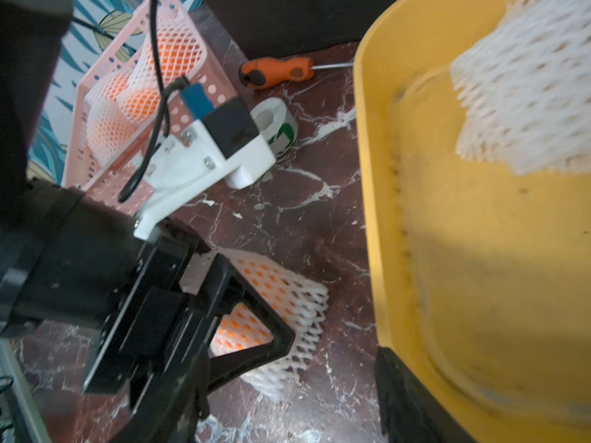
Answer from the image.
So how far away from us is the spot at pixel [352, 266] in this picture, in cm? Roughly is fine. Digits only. 19
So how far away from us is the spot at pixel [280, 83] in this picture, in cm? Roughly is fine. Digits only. 31
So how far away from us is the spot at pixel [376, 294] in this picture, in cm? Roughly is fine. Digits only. 12
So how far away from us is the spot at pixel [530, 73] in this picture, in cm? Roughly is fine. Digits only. 12
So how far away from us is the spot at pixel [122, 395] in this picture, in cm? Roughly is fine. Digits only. 26
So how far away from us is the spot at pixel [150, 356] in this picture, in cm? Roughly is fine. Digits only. 11
